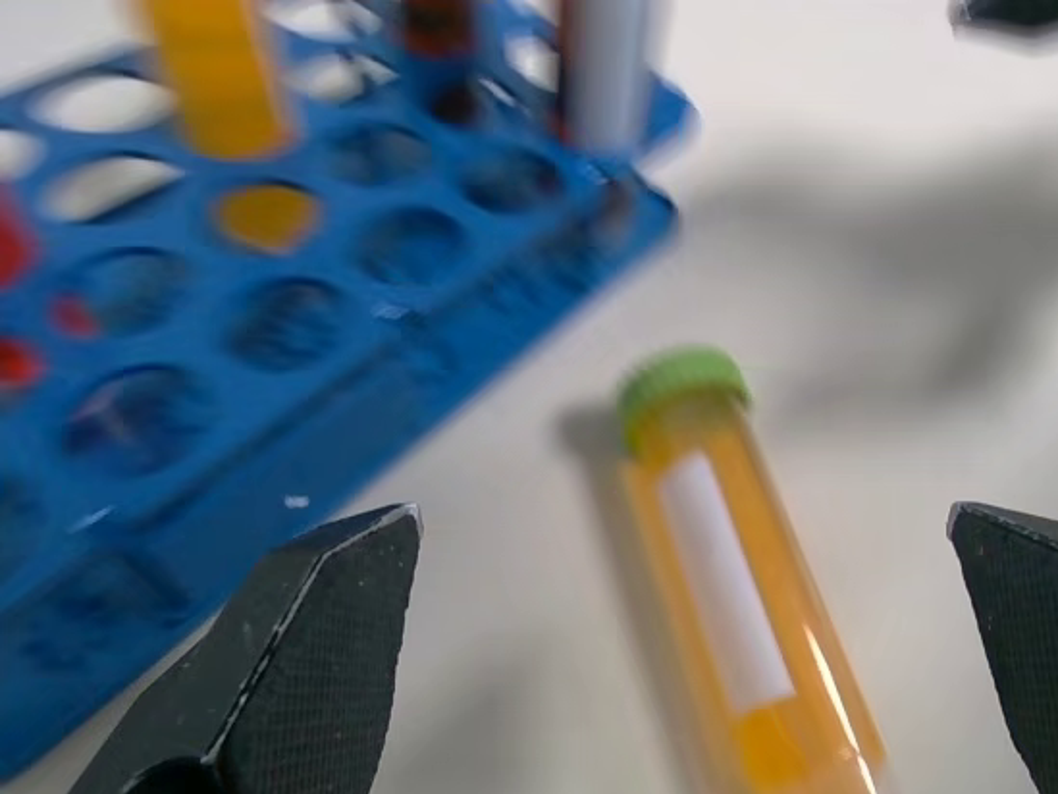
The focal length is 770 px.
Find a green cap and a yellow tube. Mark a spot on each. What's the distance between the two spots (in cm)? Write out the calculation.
Green cap: at (687, 370), depth ~ 19.3 cm
Yellow tube: at (777, 694), depth ~ 16.0 cm
Gap in the image plane ~ 7.4 cm
Depth gap = 19.3 - 16.0 = 3.3 cm
Distance = sqrt(gap in the image plane**2 + depth gap**2) = sqrt(7.4**2 + 3.3**2) = 8.1 cm
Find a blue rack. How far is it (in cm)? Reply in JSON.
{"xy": [241, 386], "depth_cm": 16.3}
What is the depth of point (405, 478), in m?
0.207
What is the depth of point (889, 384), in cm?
23.5
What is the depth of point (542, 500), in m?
0.206
